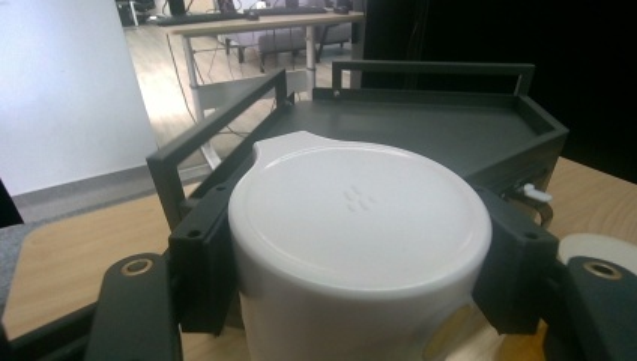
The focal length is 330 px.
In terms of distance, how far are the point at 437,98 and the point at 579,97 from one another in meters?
0.91

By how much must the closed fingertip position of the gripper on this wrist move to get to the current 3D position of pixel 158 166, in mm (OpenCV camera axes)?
(-98, -16, 67)

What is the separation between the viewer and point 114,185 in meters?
1.69

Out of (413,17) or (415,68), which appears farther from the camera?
(413,17)

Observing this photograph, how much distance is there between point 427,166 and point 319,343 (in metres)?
0.06

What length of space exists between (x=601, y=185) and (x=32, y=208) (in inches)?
78.13

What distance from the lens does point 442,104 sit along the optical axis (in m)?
0.39

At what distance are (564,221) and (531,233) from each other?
0.38 m

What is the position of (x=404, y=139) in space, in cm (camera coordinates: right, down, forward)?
(8.4, -4.1, 31.7)

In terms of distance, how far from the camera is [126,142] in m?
1.66

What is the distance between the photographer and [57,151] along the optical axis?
1482 mm

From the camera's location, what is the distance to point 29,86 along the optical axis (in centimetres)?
133.3

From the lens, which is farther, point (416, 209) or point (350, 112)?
point (350, 112)

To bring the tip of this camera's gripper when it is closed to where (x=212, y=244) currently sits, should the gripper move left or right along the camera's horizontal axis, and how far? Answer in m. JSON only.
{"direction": "left", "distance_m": 0.033}

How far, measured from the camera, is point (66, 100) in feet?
4.69

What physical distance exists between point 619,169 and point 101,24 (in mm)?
1998

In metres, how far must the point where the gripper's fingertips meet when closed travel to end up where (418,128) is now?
0.25

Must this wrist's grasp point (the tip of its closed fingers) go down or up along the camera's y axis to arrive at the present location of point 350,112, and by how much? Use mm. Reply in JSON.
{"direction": "up", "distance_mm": 88}

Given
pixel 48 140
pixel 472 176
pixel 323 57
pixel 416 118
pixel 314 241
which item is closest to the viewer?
pixel 314 241

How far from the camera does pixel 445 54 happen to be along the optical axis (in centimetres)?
140.2

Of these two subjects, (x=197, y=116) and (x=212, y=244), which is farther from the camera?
(x=197, y=116)

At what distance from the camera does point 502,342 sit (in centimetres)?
24.4

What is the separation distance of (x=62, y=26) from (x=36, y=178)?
680mm

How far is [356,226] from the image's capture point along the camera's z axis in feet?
0.24

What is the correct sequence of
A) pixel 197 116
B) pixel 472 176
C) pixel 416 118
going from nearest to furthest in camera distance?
pixel 472 176 < pixel 416 118 < pixel 197 116

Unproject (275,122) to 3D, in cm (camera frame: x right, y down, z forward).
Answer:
(-4.6, -6.4, 36.0)

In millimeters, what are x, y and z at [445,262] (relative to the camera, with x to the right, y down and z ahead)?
(26, 16, 65)
